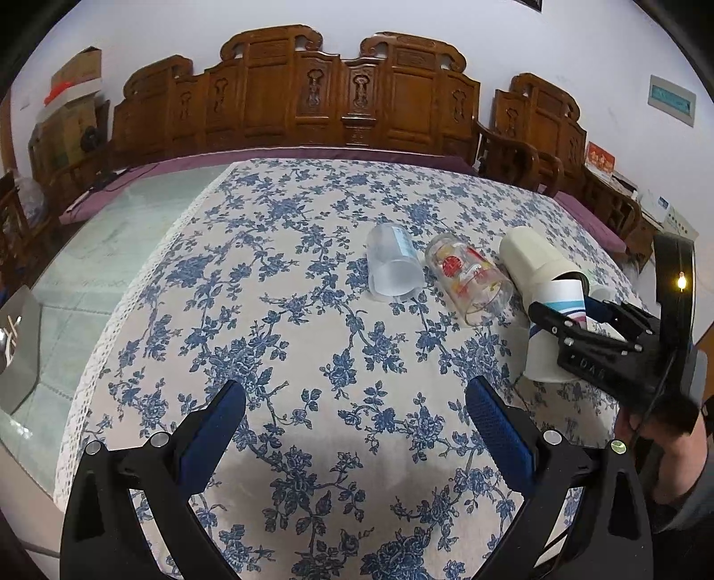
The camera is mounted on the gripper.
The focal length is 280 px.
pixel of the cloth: (312,277)
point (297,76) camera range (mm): 948
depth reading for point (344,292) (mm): 302
